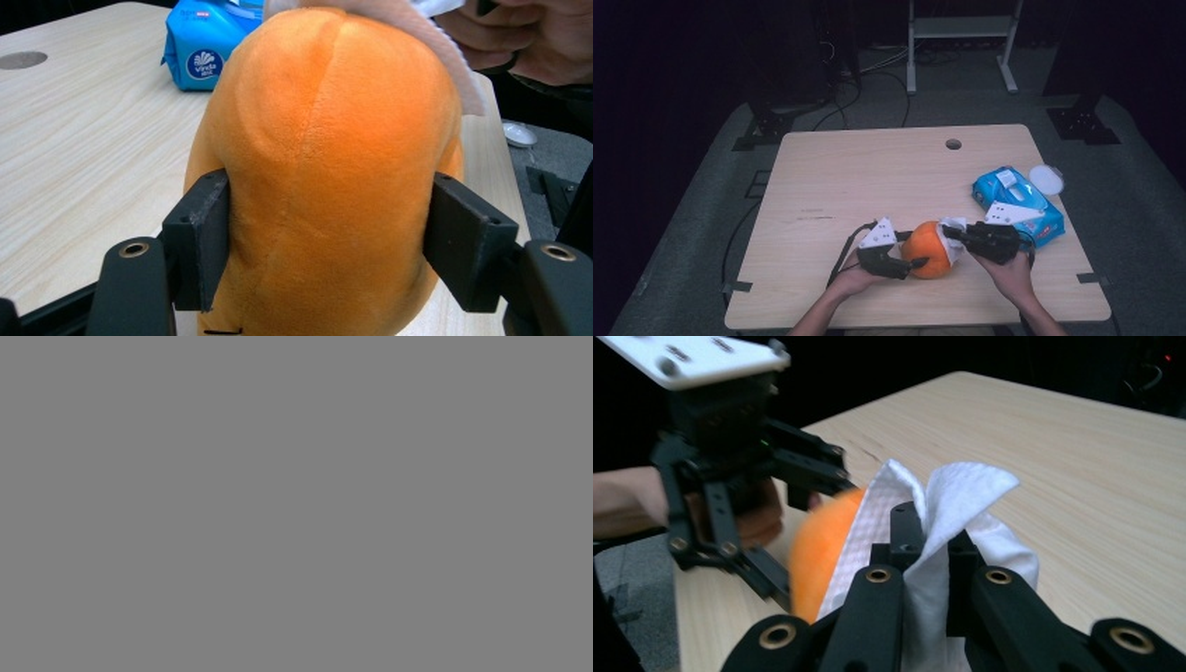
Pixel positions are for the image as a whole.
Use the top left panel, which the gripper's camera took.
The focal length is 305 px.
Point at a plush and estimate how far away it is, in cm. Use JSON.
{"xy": [329, 182], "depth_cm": 7.1}
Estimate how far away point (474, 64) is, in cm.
18.2
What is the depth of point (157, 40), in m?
0.41
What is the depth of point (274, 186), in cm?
7.4
